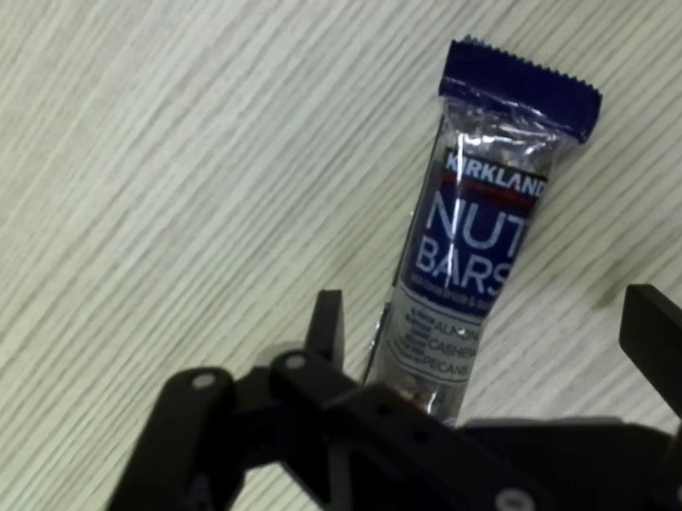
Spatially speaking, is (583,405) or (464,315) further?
(583,405)

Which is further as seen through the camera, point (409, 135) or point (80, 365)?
point (80, 365)

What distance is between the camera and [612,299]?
0.561ft

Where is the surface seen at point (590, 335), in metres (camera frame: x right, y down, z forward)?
(0.087, 0.028, 0.175)

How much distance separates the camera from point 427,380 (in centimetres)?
16.4

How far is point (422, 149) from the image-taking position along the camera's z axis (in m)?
0.17

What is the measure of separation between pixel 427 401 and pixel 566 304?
2.31 inches

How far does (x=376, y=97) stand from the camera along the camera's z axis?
0.561ft

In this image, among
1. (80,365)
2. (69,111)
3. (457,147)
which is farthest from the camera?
(80,365)

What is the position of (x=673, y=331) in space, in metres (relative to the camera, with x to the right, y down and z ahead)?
(0.084, 0.019, 0.125)

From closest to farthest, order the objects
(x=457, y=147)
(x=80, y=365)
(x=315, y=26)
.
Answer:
(x=457, y=147)
(x=315, y=26)
(x=80, y=365)

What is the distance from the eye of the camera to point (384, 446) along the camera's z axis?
0.08 meters

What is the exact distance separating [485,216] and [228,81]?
0.319 ft

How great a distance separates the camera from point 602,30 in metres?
0.15

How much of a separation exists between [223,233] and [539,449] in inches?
5.28

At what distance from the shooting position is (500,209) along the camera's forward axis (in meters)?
0.15

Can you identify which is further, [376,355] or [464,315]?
[376,355]

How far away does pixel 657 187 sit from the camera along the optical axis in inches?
6.35

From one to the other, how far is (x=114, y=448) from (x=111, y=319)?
0.179ft

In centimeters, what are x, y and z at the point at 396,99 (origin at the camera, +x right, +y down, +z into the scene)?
(1.8, -5.1, 17.0)

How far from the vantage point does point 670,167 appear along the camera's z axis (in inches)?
6.28

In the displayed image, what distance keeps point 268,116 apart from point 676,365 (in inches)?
5.60

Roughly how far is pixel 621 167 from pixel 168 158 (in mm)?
153
